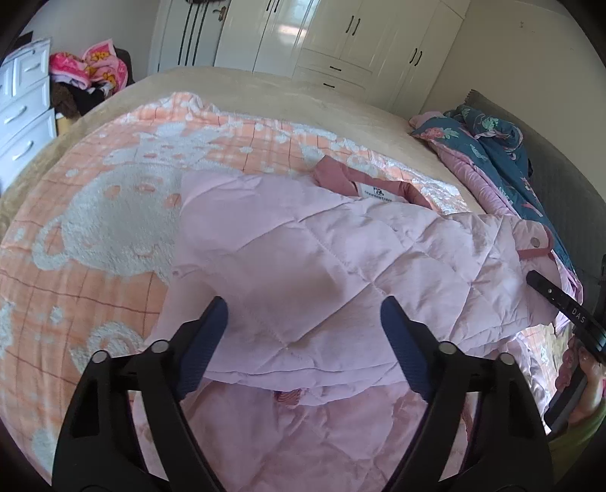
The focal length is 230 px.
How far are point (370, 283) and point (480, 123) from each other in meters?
1.347

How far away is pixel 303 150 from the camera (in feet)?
1.457

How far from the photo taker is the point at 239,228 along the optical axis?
14.2 cm

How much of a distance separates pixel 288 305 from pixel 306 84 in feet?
4.785

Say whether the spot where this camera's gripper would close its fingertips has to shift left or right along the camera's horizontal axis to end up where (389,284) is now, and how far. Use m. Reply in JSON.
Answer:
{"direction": "right", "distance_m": 0.058}

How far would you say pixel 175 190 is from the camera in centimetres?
27.0

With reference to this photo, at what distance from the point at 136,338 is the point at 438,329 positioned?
0.775 ft

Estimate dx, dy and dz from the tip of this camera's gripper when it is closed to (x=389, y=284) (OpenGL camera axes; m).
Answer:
(0.057, 0.006, -0.015)

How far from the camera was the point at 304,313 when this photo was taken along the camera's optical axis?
121 mm

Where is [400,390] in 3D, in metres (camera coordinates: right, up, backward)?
(0.087, -0.133, -0.163)

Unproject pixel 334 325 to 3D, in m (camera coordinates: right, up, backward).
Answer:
(0.017, -0.046, -0.121)

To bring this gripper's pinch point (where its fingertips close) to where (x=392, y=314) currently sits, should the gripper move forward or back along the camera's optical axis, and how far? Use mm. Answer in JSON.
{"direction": "back", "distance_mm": 35}

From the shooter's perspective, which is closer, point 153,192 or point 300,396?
point 300,396

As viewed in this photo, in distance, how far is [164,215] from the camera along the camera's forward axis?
0.239 metres

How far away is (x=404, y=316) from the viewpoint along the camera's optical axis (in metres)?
0.088

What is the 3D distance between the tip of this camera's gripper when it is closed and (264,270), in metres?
0.028

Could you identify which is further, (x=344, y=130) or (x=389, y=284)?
(x=344, y=130)

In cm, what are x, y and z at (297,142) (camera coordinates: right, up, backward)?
(-1.2, 20.4, -45.2)

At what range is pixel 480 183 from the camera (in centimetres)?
73.1

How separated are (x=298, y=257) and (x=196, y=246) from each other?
63mm

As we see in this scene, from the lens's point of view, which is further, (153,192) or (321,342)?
(153,192)

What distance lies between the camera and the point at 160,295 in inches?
7.14

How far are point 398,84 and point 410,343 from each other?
2.881 metres

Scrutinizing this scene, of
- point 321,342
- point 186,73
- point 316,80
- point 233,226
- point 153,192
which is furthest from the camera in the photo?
point 316,80

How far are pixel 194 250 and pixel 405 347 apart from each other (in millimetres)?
123

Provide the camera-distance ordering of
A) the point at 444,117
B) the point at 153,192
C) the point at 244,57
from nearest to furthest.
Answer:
the point at 153,192 < the point at 444,117 < the point at 244,57

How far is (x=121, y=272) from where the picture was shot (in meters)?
0.176
